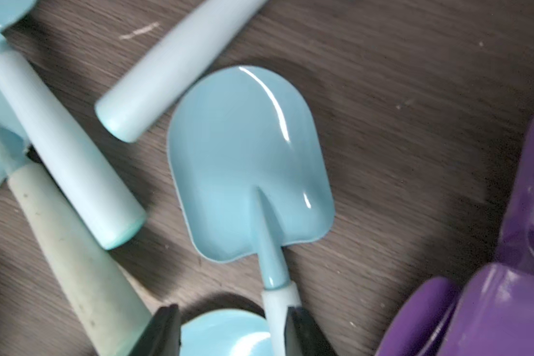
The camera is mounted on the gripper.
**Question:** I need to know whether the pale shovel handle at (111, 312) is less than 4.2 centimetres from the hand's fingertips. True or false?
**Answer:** False.

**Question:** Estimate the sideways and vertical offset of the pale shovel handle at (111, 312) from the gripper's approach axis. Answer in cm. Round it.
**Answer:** 6 centimetres to the left / 4 centimetres down.

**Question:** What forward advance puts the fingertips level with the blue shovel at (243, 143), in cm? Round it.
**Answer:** ~8 centimetres.

